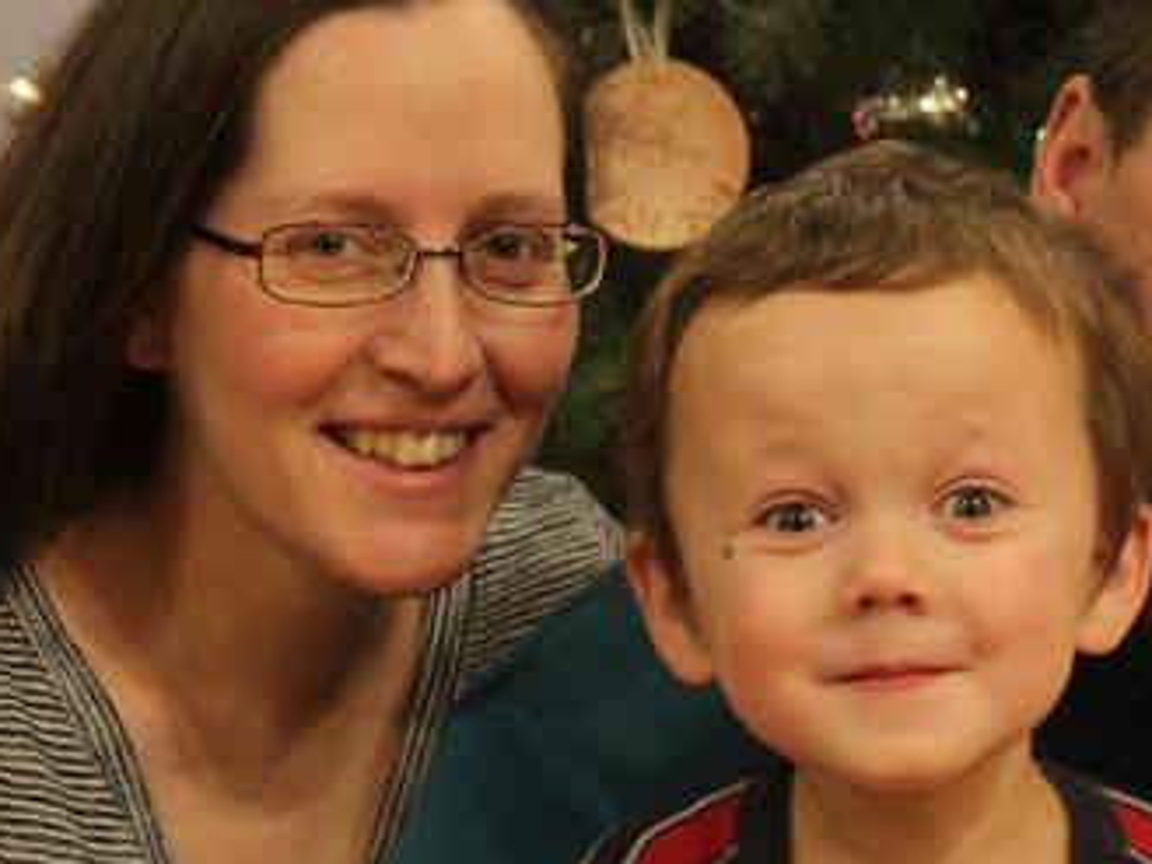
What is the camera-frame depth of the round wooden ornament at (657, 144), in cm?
205.3
